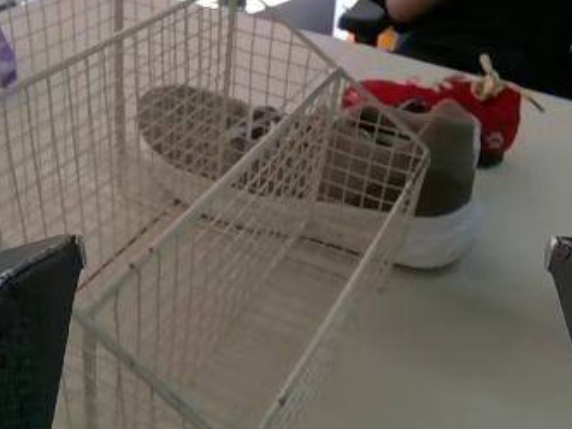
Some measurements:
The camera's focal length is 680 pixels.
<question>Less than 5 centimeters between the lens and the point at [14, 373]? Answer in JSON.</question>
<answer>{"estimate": false}</answer>
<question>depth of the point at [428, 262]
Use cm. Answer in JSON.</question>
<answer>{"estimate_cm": 48.6}</answer>
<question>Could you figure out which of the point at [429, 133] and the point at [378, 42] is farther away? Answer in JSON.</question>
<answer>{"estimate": "point at [378, 42]"}</answer>
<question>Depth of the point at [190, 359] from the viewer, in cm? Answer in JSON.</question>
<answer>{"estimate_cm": 39.8}</answer>
